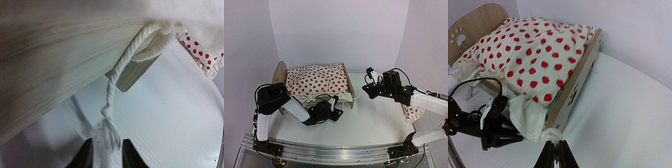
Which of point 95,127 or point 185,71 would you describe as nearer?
point 95,127

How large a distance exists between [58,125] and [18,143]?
0.152 ft

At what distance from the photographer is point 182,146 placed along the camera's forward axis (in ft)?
0.467

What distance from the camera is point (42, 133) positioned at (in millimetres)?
95

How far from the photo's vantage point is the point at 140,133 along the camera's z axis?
133 mm

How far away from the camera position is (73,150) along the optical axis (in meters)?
0.098

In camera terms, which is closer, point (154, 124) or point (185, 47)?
point (154, 124)

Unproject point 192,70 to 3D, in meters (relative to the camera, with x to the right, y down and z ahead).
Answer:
(0.259, -0.037, 0.306)

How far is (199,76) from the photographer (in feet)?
0.999

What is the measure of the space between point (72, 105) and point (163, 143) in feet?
0.419

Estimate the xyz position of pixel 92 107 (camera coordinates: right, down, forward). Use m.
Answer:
(-0.018, 0.029, 0.131)

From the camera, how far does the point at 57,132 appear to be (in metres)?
0.102

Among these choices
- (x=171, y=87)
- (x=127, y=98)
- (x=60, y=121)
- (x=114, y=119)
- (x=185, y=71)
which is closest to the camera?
(x=60, y=121)

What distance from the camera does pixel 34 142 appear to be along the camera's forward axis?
0.286 feet

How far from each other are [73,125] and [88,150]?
4.6 cm

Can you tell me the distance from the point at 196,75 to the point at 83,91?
0.342 meters

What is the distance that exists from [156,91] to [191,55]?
346 mm

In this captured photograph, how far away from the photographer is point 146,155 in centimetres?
11.9

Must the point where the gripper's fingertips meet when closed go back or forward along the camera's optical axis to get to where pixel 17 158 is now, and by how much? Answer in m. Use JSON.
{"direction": "back", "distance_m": 0.021}

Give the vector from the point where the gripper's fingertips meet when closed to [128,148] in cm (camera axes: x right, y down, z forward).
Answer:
(1.4, -0.6, -1.9)

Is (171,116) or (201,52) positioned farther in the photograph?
(201,52)

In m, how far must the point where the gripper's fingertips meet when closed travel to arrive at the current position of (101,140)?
0.022

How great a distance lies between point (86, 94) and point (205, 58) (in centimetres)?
46.1

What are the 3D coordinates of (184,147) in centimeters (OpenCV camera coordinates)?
(12.1, 10.4, 14.3)

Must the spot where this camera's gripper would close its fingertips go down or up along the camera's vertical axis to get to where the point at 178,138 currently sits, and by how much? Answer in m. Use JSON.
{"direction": "down", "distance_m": 0.035}

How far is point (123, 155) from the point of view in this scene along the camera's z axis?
0.254 feet

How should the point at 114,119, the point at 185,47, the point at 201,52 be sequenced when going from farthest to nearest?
the point at 185,47
the point at 201,52
the point at 114,119
